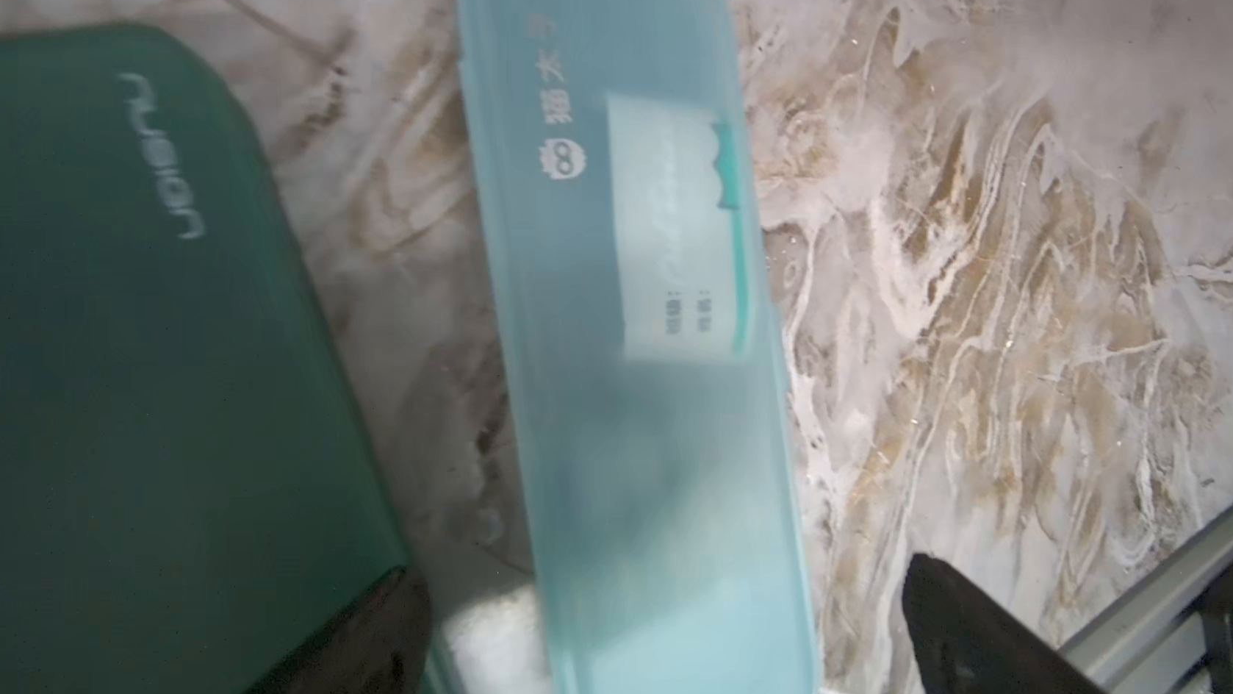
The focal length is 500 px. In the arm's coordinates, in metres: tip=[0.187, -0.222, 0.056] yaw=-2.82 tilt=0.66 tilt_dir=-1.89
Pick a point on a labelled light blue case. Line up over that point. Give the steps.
Labelled light blue case: at (599, 70)
Spot straight below the gripper: (619, 532)
Error right in the image ≈ -0.006 m
Error up in the image ≈ 0.106 m
Image right, in the arm's axes = (cos(yaw), sin(yaw)) = (cos(-2.82), sin(-2.82)) = (-0.949, -0.316)
Image up, in the arm's axes = (-sin(yaw), cos(yaw)) = (0.316, -0.949)
Move = error right · image right + error up · image up = -0.006 · (-0.949, -0.316) + 0.106 · (0.316, -0.949) = (0.039, -0.099) m
New position = tip + move = (0.187, -0.222) + (0.039, -0.099) = (0.226, -0.321) m
Length of the move = √(0.039² + (-0.099)²) = 0.106 m
Already lined up (within 0.02 m)? 0.106 ≥ 0.02, so no
